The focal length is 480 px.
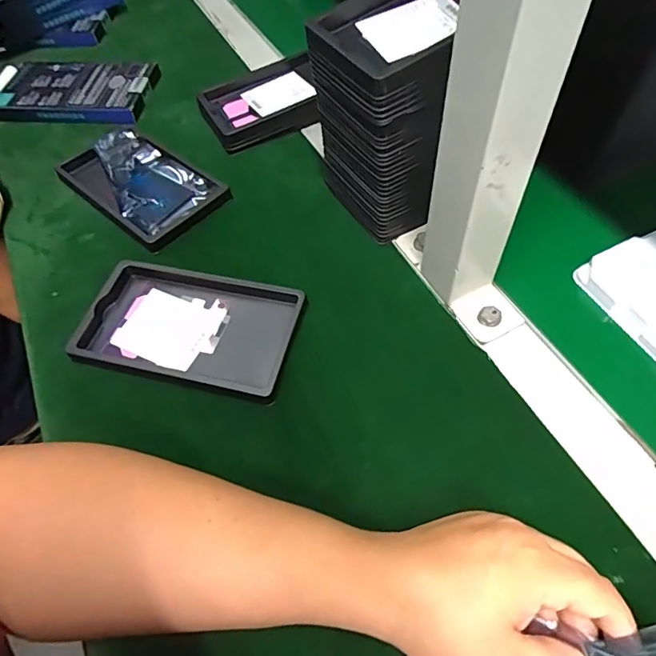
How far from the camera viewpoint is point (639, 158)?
1.392ft

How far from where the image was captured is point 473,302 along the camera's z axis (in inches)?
14.14

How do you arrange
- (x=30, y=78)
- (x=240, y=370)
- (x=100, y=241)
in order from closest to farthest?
(x=240, y=370)
(x=100, y=241)
(x=30, y=78)

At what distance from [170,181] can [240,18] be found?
34.3 cm

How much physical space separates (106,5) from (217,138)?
331 mm

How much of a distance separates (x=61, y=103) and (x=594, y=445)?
0.609 metres

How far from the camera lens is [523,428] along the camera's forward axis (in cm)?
31.2

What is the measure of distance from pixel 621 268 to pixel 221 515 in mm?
330

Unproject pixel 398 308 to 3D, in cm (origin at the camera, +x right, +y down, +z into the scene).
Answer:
(5.5, -1.5, 37.3)

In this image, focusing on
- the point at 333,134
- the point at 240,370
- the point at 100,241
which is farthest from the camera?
the point at 100,241

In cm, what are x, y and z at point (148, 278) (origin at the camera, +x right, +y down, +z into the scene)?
(-14.7, -4.1, 39.0)

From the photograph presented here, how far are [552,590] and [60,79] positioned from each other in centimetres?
65.8

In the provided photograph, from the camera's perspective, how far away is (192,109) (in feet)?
1.680

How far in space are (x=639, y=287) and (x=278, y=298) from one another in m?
0.268

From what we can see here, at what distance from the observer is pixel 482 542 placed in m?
0.220

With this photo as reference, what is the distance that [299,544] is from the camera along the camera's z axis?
0.229 metres

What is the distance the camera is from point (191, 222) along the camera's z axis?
41.9 centimetres

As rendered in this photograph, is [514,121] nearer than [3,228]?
Yes

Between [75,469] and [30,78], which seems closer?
[75,469]

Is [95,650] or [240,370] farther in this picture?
[240,370]

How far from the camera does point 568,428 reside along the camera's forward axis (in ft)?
1.020

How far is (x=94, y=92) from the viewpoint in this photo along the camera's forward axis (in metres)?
0.530

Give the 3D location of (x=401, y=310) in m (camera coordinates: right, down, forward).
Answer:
(0.057, -0.014, 0.371)
